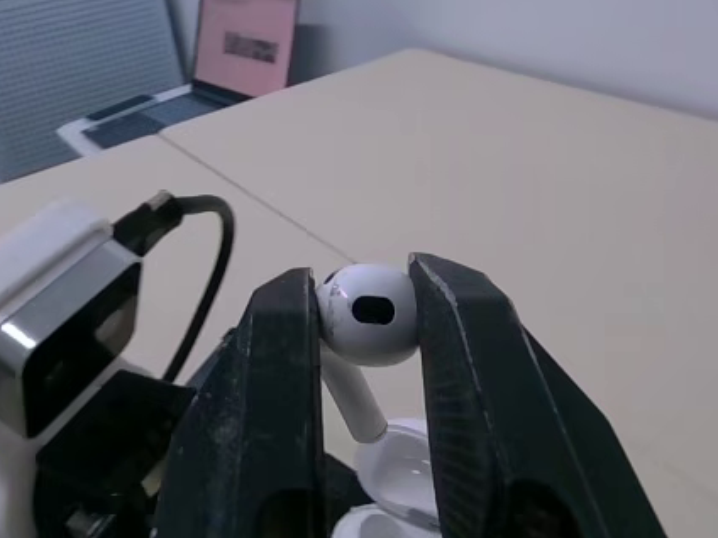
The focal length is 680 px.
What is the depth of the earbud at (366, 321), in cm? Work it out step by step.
True size: about 1.5 cm
Edges: (366, 264), (366, 366)
Apparent size = 366 - 264 = 102 px
Depth = focal length * true size / apparent size = 680 * 1.5 / 102 = 10.0 cm
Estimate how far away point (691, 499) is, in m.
0.296
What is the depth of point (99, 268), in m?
0.181
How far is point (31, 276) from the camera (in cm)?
17.1
